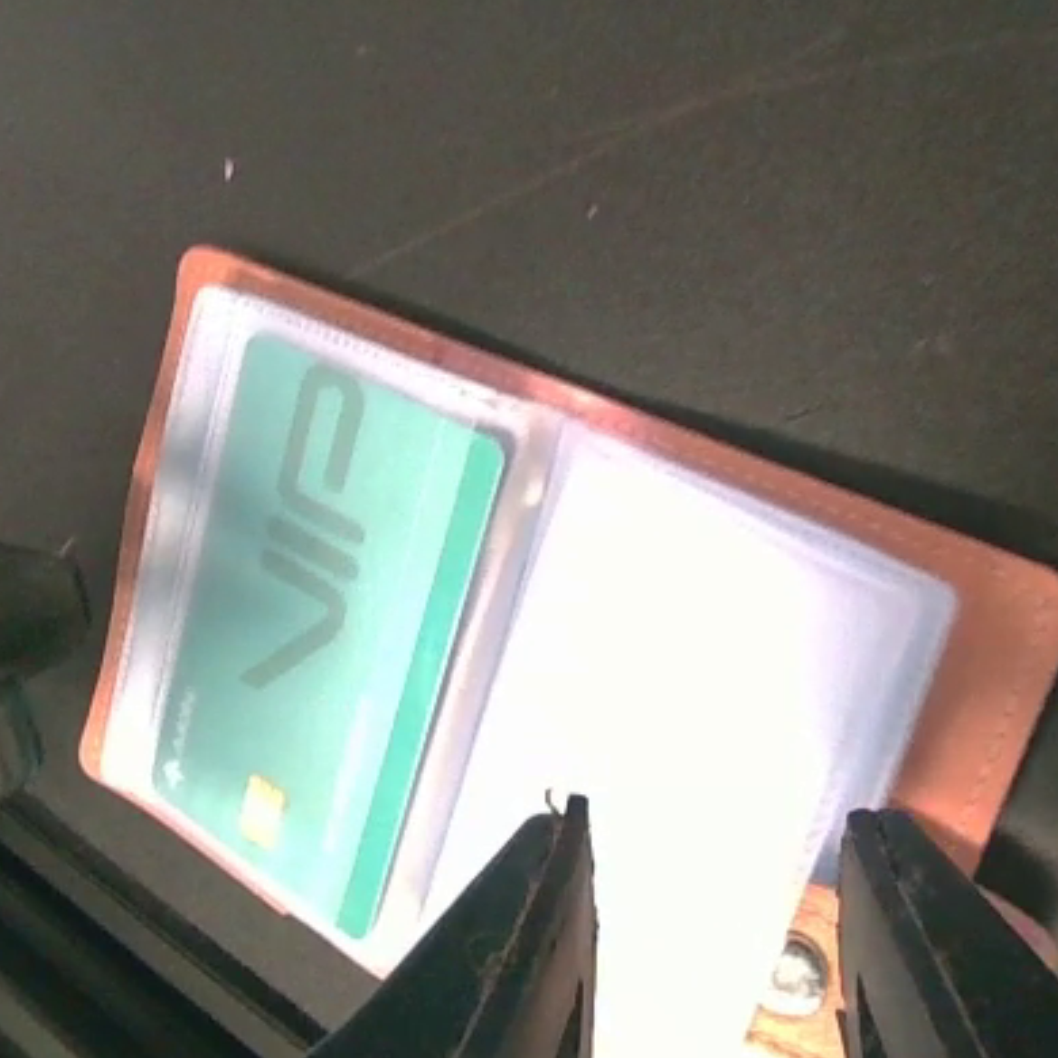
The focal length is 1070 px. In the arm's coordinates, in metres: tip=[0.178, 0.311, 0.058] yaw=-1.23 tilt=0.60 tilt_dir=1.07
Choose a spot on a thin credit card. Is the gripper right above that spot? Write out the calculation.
Thin credit card: at (351, 495)
Spot straight below the gripper: (844, 765)
Gap right in the image ~ -0.079 m
Gap up in the image ~ 0.033 m
Image right, in the arm's axes = (cos(yaw), sin(yaw)) = (cos(-1.23), sin(-1.23)) = (0.334, -0.942)
Image up, in the arm's axes = (-sin(yaw), cos(yaw)) = (0.942, 0.334)
Move = gap right * image right + gap up * image up = -0.079 * (0.334, -0.942) + 0.033 * (0.942, 0.334) = (0.005, 0.085) m
Target = tip + move = (0.178, 0.311) + (0.005, 0.085) = (0.183, 0.396) m
Distance to move = sqrt(0.005**2 + 0.085**2) = 0.085 m
Lined up (within 0.02 m)? 0.085 >= 0.02, so no
